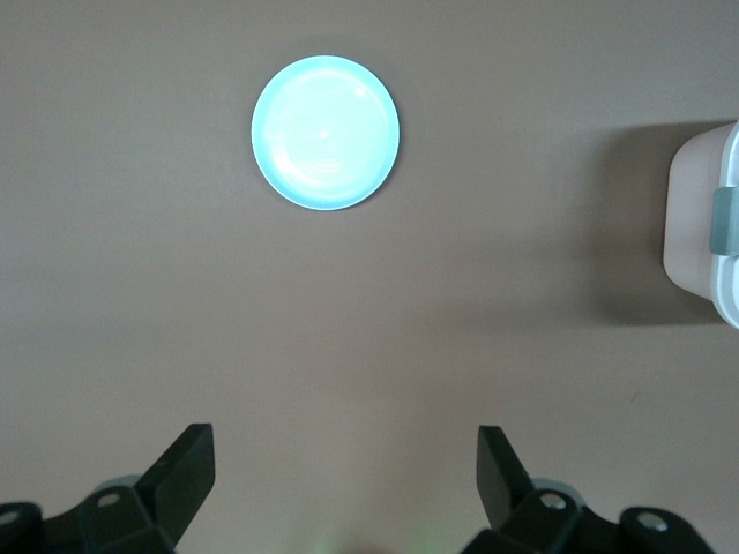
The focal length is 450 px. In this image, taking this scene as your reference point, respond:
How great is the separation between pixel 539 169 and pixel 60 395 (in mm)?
750

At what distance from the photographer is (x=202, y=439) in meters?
0.141

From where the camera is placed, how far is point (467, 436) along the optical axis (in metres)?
0.637

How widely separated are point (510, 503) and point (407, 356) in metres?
0.507

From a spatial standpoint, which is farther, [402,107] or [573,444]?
[573,444]

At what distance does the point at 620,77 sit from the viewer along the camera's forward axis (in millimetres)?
543

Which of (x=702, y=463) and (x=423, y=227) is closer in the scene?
(x=423, y=227)

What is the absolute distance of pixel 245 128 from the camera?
57.7cm

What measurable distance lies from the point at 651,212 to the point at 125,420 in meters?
0.789

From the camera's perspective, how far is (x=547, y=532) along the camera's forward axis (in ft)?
0.308

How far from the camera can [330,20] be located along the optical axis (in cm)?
54.9

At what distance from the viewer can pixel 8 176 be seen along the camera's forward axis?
60.3cm

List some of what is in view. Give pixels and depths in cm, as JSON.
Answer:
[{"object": "white lidded box", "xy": [704, 225], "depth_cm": 47.1}, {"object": "light blue plate", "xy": [326, 132], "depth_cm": 56.8}]

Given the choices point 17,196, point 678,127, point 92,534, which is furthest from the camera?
point 17,196

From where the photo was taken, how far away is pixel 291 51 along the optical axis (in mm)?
557

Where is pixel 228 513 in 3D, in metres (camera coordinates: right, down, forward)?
(-0.222, 0.353, 0.679)

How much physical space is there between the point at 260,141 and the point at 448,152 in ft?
0.786

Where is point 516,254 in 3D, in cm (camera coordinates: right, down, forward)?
(18.9, -3.6, 58.8)
